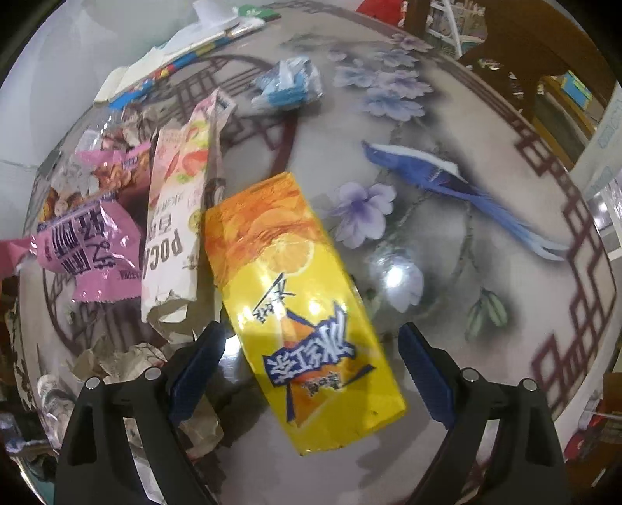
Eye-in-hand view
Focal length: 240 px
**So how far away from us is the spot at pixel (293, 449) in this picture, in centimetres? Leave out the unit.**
11.4

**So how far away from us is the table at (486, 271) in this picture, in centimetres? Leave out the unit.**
12.9

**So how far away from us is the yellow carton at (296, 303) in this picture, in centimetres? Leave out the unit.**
10.1

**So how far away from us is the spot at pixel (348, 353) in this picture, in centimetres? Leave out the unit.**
9.4

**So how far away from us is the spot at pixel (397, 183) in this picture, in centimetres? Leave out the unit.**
15.1

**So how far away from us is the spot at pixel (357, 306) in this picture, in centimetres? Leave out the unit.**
9.9

